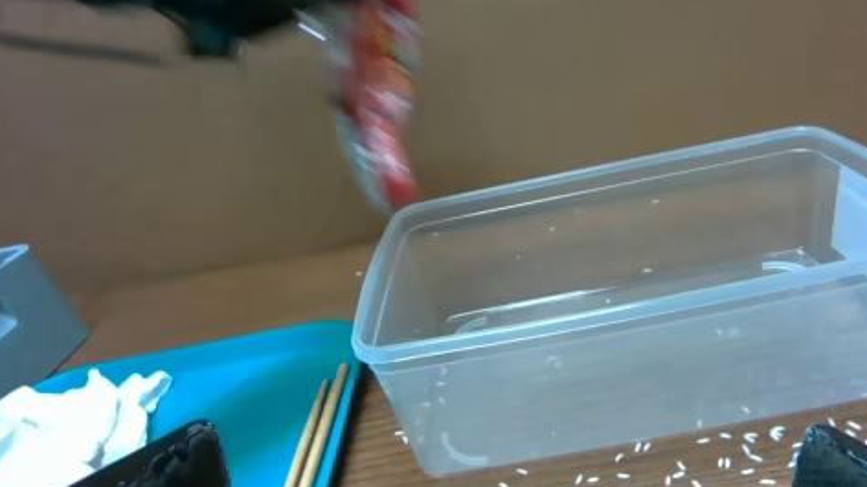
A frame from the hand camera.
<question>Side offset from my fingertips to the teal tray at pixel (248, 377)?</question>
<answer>For the teal tray at pixel (248, 377): 20.3 cm left.</answer>
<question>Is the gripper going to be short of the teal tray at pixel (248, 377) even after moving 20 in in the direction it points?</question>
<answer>Nope.</answer>
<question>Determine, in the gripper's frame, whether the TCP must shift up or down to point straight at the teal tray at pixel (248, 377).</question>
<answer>In the gripper frame, pointing straight at the teal tray at pixel (248, 377) requires the gripper to move down.</answer>
